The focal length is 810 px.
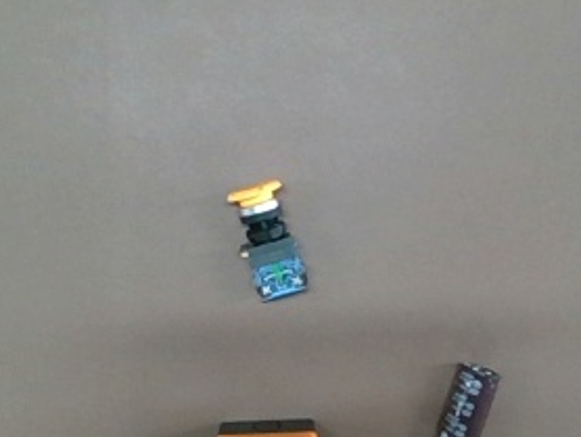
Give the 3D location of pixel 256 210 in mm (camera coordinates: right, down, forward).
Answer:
(-24, -5, 568)

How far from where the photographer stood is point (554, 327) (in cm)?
59.1

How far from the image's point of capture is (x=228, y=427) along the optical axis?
0.589 m

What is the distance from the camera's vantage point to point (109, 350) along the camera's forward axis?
0.590 meters

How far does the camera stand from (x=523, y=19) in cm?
57.8

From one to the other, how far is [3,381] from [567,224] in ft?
1.407

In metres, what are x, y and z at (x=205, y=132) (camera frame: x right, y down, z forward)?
(-0.060, -0.060, 0.582)

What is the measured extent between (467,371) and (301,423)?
4.96 inches

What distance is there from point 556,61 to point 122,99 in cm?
31.1

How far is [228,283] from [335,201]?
0.097m

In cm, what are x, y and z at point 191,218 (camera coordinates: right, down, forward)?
(-7.1, 0.1, 58.5)

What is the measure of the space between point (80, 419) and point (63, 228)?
0.462ft

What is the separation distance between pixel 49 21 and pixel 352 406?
350 mm

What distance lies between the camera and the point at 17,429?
59.3 cm

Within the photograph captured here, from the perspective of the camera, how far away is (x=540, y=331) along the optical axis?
591 millimetres

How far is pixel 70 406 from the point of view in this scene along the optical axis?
0.592 meters

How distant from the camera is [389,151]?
583mm

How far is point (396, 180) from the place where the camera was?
0.585 metres
